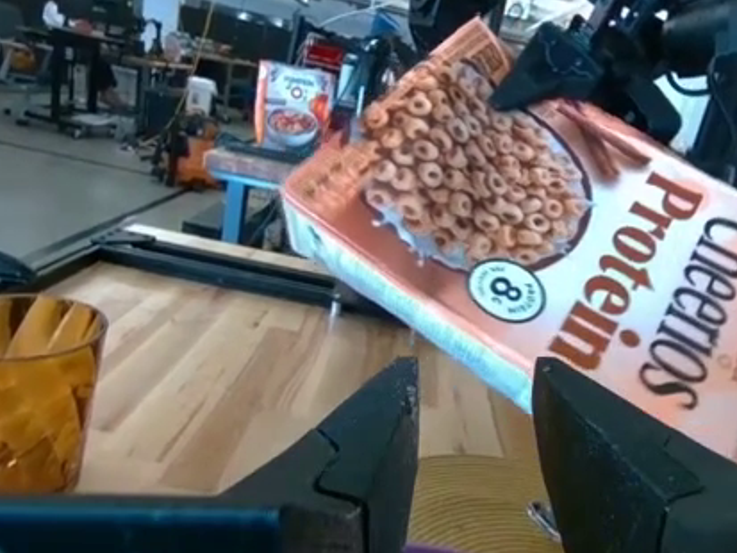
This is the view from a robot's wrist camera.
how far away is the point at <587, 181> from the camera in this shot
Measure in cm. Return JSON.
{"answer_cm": 34.5}

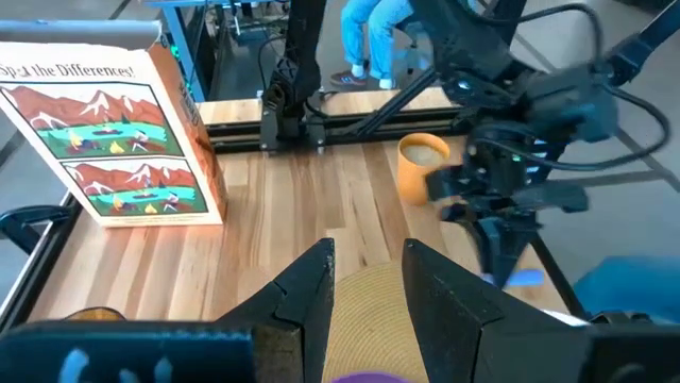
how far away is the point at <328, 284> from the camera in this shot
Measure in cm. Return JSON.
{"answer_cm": 8.7}

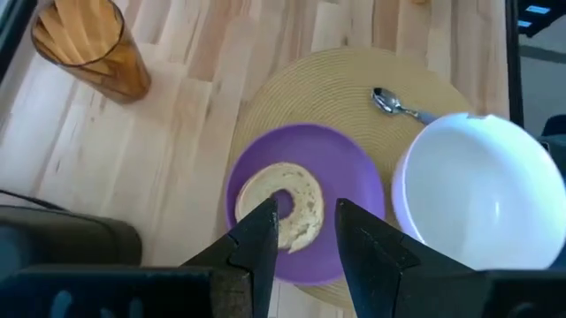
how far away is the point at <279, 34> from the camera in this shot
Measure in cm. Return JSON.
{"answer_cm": 43.6}

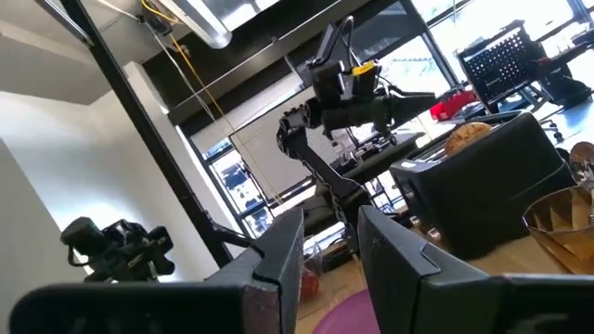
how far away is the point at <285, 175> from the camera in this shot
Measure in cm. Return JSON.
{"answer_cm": 359.5}

